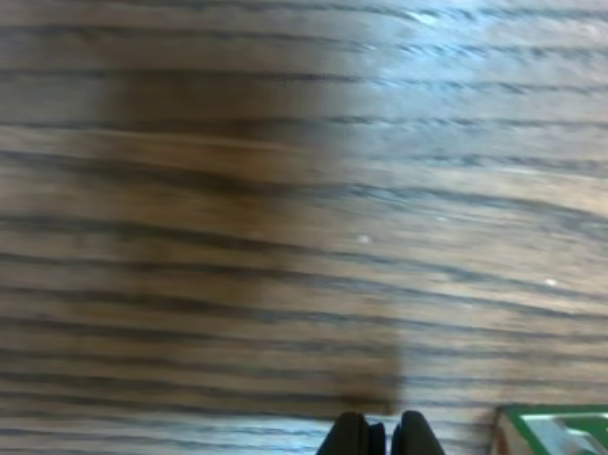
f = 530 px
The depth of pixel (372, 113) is 8.9 centimeters.
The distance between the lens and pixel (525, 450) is 9.1 centimeters.
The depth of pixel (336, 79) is 8.8 centimeters.
